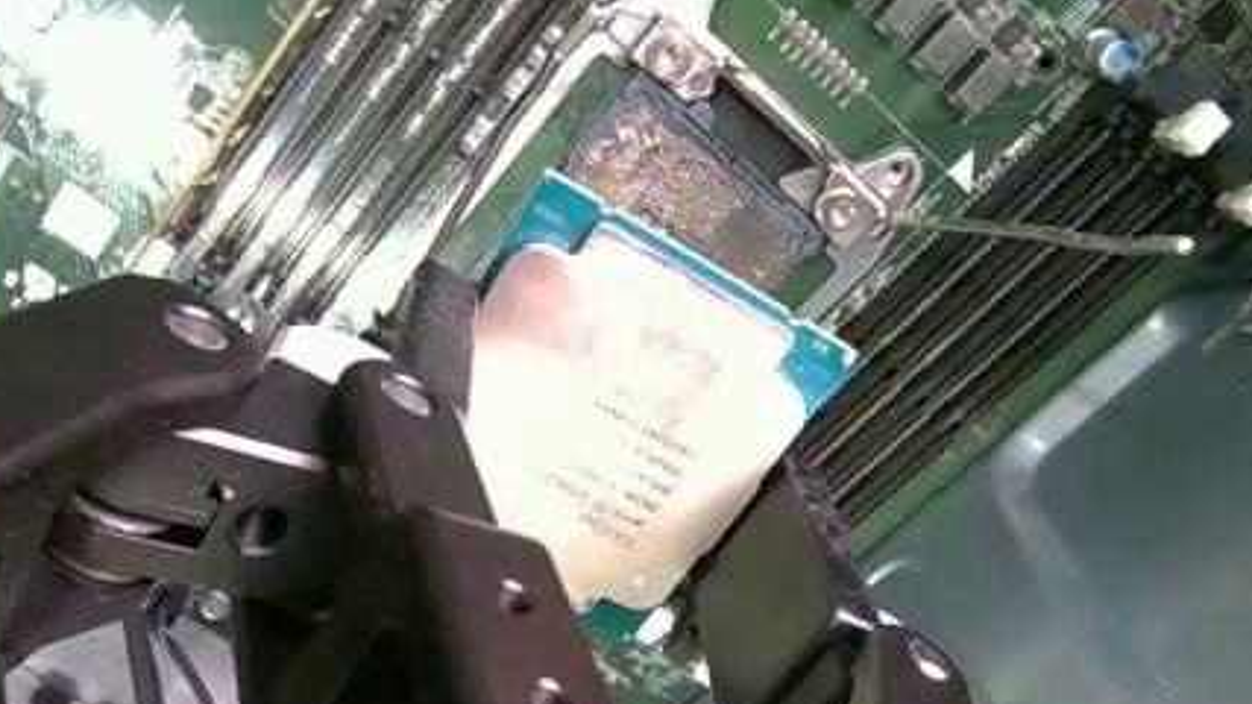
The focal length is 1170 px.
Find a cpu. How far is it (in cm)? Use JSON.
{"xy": [655, 412], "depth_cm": 14.8}
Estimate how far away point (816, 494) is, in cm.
15.1
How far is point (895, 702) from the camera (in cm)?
11.4
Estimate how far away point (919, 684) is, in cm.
11.9
